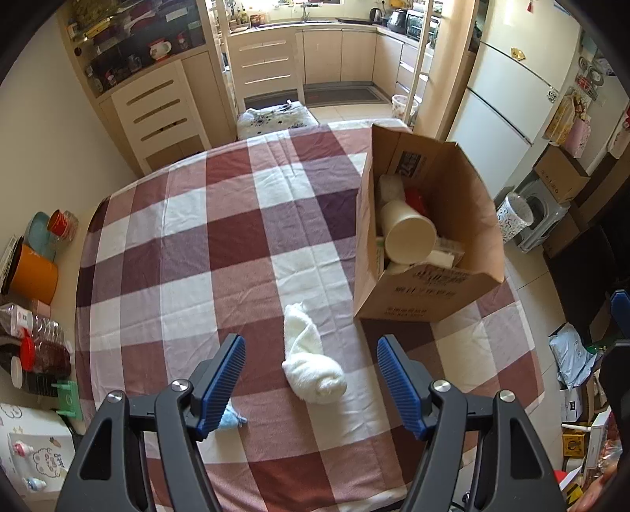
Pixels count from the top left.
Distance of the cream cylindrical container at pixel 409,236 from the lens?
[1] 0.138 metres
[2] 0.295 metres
[2]
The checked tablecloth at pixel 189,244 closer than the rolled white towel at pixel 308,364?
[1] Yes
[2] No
[2]
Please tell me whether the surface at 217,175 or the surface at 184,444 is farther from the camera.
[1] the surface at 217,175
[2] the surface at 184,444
[1]
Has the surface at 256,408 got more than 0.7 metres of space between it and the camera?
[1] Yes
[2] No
[2]
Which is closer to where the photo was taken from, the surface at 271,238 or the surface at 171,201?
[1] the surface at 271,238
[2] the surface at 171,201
[1]
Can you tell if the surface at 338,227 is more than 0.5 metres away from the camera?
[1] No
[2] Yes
[1]
